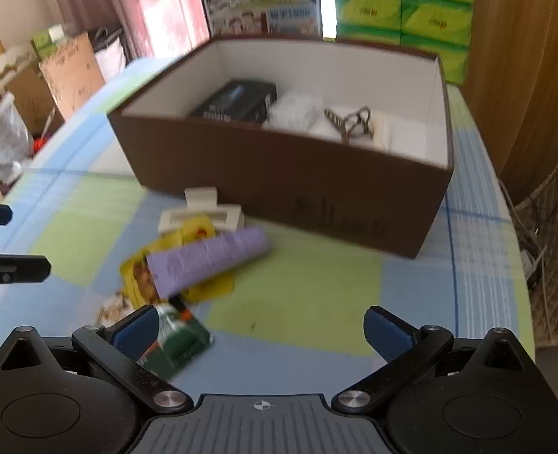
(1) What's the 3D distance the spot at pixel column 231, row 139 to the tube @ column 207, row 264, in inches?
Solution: approx 4.4in
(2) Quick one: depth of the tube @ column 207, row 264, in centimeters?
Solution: Looks like 27.5cm.
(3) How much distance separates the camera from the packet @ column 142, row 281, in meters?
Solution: 0.284m or so.
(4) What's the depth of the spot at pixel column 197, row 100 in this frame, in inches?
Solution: I'd estimate 17.6in.
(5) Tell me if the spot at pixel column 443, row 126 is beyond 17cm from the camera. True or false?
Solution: true
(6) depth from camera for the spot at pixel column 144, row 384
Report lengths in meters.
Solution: Roughly 0.060m.
